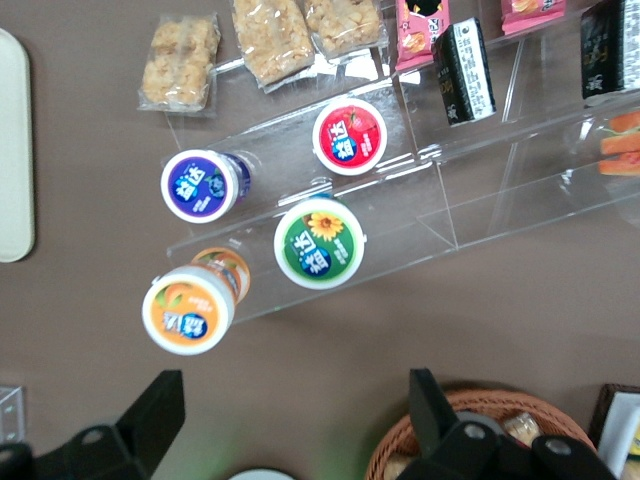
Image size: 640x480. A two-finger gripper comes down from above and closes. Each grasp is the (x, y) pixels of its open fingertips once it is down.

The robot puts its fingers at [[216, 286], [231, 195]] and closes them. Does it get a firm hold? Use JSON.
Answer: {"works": false, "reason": "finger_hits_object"}

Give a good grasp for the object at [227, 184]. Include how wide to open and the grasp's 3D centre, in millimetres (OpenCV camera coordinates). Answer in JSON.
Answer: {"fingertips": [[198, 138], [220, 229]], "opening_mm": 76, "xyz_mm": [-95, -46, 318]}

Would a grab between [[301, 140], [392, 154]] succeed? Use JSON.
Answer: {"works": true}

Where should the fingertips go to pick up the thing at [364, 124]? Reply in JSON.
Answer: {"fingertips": [[302, 137], [390, 154]]}

